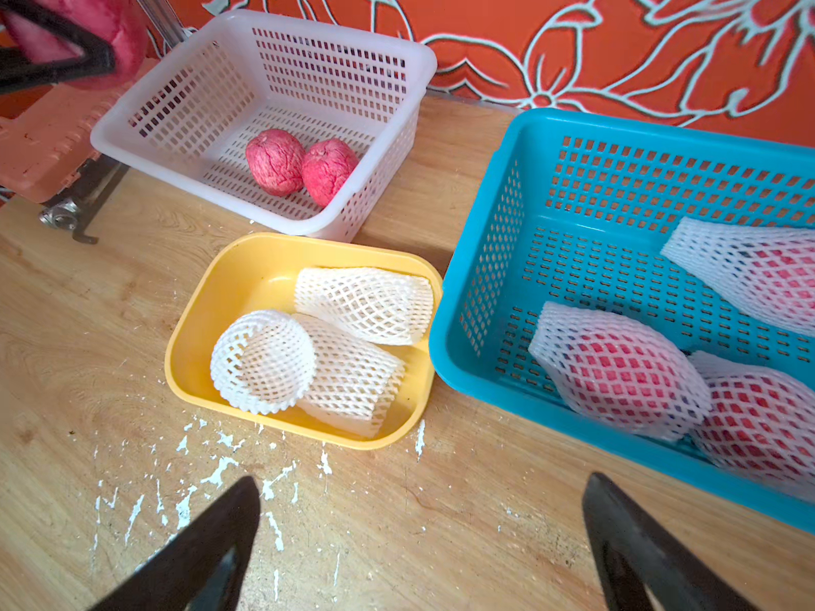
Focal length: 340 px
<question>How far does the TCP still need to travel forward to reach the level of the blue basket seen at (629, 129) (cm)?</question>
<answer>Around 26.9 centimeters forward.</answer>
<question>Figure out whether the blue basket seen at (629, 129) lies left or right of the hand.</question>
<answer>It's right for the blue basket seen at (629, 129).</answer>
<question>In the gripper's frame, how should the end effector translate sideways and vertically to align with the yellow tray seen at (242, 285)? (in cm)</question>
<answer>It's 20.1 centimeters to the left and 6.9 centimeters down in the gripper's frame.</answer>
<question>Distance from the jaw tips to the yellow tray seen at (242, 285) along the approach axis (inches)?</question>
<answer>The yellow tray seen at (242, 285): 10.9 inches.</answer>
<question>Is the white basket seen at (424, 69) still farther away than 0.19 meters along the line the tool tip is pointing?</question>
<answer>Yes</answer>
